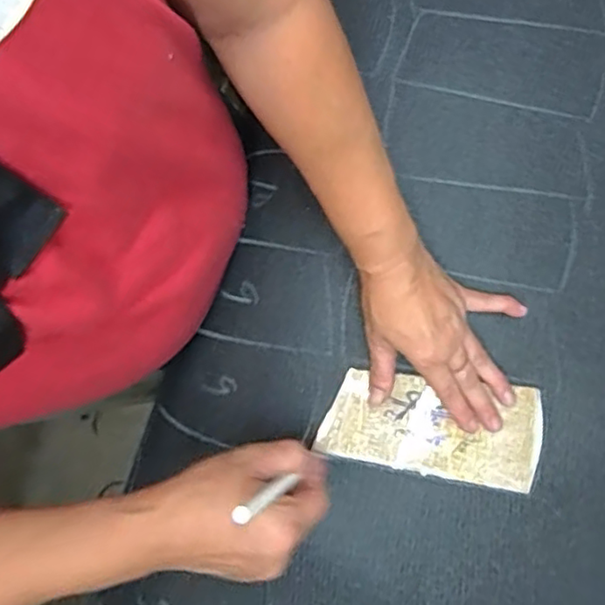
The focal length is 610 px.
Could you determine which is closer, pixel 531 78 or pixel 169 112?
pixel 169 112

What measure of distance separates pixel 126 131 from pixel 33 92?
0.047m

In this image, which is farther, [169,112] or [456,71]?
[456,71]

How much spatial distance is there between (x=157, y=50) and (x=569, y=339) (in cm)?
36.0

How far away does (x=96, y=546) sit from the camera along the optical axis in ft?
1.258

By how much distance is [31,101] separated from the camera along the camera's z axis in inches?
8.99

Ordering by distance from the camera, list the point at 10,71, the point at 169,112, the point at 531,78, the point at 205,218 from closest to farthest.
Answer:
the point at 10,71
the point at 169,112
the point at 205,218
the point at 531,78

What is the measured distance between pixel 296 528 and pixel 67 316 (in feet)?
0.618

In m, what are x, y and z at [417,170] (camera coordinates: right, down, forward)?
(0.094, -0.109, 0.478)

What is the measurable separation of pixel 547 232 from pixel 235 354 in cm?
26.2

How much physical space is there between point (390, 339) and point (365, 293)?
0.125 ft

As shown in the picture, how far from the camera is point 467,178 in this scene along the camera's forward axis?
472 millimetres

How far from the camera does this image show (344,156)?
14.62 inches

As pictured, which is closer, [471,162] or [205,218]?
[205,218]

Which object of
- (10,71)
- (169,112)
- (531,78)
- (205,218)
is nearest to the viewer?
(10,71)

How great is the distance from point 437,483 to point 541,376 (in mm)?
110

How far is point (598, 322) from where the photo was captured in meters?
0.457

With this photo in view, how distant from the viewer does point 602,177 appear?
45.2 cm

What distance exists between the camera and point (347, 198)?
15.46 inches

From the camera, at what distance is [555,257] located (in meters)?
0.461

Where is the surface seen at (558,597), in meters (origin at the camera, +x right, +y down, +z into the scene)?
(0.187, 0.206, 0.462)

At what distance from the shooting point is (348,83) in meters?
0.348

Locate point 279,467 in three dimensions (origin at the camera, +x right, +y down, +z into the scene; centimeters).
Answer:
(-0.9, 9.7, 41.8)
